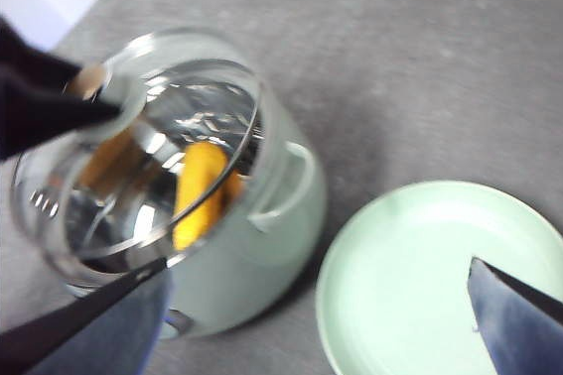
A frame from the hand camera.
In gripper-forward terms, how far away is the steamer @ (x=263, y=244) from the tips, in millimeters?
~198 millimeters.

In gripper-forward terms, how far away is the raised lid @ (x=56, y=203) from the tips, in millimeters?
~259 millimeters.

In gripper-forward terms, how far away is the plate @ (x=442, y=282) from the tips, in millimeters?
~202 millimeters.

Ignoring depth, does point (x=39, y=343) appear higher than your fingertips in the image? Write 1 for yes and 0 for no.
0.

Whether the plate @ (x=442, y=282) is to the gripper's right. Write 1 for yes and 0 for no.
1

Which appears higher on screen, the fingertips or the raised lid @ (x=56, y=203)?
The raised lid @ (x=56, y=203).

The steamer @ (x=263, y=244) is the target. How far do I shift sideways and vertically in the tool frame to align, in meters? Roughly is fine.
Left: 0.04 meters and down: 0.10 meters.

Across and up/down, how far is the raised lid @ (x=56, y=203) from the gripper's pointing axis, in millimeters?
Left: 239 millimeters and down: 94 millimeters.

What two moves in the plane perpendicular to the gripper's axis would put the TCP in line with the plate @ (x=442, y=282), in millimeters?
Right: 102 millimeters and down: 140 millimeters.

